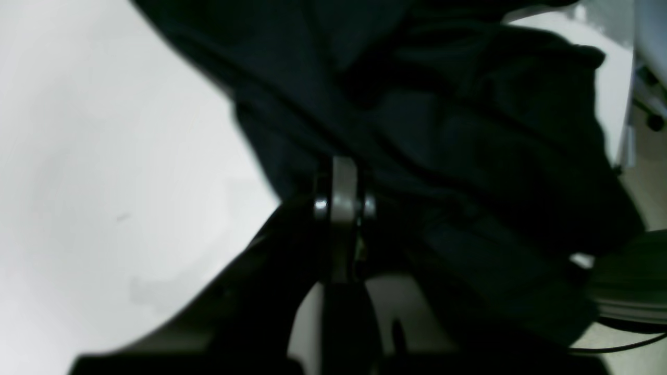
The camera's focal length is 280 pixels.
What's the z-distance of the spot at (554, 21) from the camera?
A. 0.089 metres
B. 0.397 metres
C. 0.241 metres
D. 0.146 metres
C
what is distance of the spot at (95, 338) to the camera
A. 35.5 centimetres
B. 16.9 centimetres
B
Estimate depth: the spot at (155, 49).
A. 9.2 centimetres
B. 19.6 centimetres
B
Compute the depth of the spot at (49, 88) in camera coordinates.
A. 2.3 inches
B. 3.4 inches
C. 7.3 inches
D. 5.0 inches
C
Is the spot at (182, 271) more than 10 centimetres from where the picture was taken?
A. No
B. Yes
B
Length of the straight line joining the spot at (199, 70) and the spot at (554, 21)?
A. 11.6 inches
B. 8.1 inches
A
